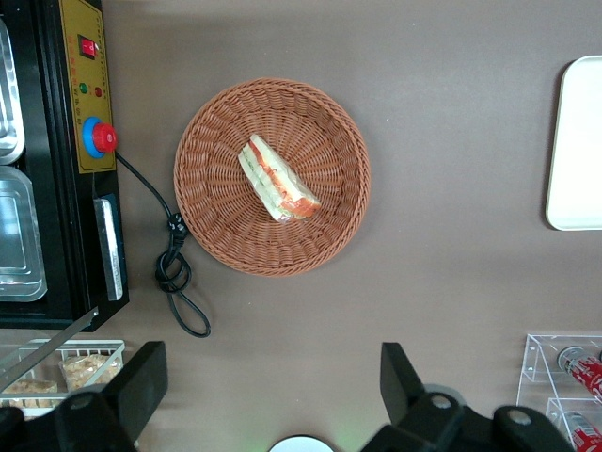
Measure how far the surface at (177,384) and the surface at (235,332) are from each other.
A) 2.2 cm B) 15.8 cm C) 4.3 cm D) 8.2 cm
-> B
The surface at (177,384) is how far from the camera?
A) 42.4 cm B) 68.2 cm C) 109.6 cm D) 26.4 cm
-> B
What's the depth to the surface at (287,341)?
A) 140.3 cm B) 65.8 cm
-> B
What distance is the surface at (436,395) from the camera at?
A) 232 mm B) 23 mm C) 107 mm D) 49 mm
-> C
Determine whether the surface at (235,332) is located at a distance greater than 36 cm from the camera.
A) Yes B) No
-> A
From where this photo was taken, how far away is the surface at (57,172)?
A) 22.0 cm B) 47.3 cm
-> B
